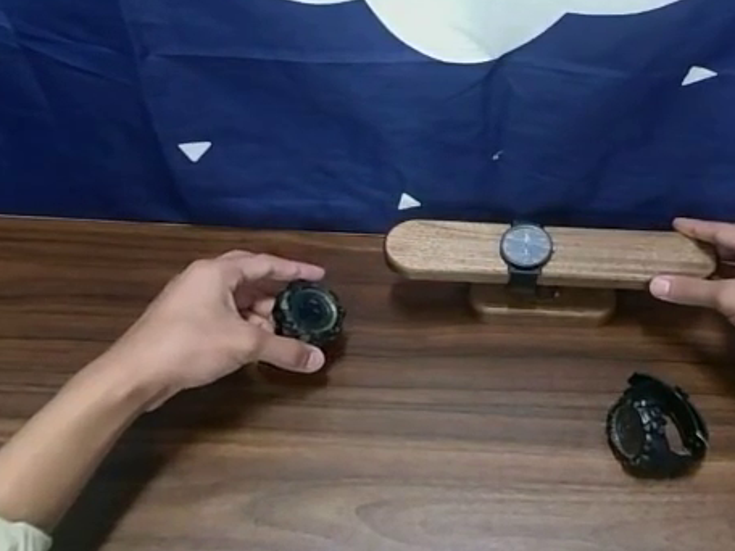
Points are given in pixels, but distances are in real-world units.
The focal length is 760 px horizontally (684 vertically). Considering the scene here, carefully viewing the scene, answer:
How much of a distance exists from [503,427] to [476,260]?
0.443 feet

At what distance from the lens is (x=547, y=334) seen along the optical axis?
24.22 inches

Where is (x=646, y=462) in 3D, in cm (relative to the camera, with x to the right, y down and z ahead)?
(18.6, 13.9, 50.3)

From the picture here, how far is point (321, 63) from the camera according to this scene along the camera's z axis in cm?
55.5

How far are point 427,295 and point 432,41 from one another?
239mm

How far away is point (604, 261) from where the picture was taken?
0.562m

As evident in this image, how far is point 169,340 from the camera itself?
500 mm

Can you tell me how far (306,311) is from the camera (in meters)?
0.585

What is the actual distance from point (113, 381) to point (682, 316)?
0.424 m

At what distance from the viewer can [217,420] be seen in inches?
23.11

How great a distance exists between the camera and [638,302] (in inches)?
24.81

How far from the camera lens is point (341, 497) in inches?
21.22

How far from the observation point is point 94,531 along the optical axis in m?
0.542

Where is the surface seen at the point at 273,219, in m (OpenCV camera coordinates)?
(-0.083, -0.057, 0.723)

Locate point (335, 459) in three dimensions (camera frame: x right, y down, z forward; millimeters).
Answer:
(-18, 137, 558)
